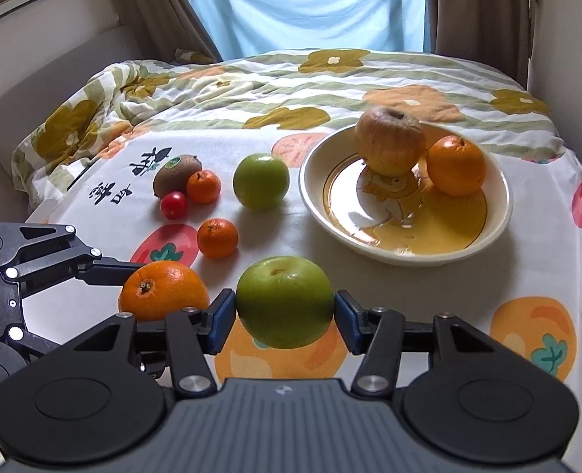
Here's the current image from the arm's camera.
Of the spot at (x=217, y=447) and the white cloth at (x=537, y=259), the more remote from the camera is the white cloth at (x=537, y=259).
Between the spot at (x=356, y=290) and the spot at (x=393, y=69), the one lying at greater depth is the spot at (x=393, y=69).
Looking at the spot at (x=462, y=267) and the spot at (x=317, y=163), the camera sits closer to the spot at (x=462, y=267).
Of the two, the spot at (x=475, y=29) and the spot at (x=488, y=274), the farther is the spot at (x=475, y=29).
